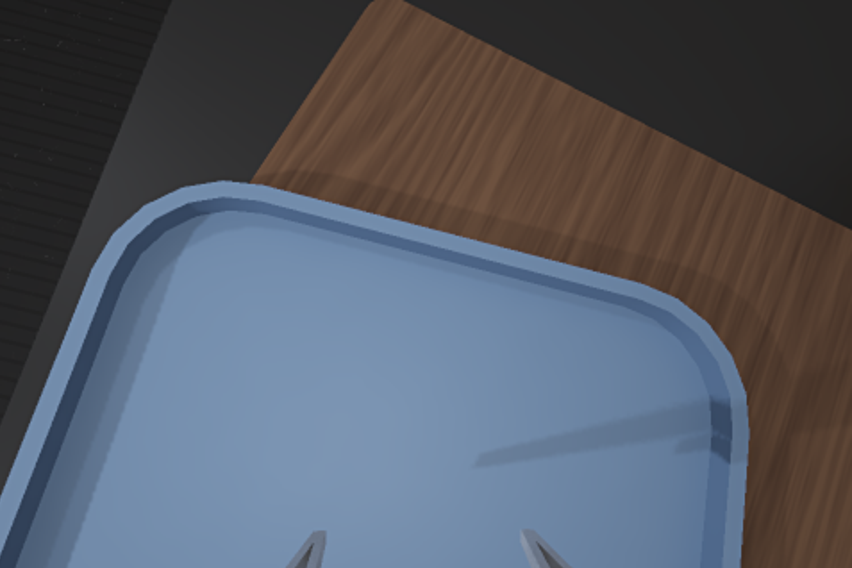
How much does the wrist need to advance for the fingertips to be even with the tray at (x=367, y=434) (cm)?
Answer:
4.5 centimetres
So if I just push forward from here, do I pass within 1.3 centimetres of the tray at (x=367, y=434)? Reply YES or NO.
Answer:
NO
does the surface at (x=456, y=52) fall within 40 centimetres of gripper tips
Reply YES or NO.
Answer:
YES
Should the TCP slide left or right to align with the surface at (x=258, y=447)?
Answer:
left
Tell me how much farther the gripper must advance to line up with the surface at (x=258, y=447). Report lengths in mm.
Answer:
40 millimetres
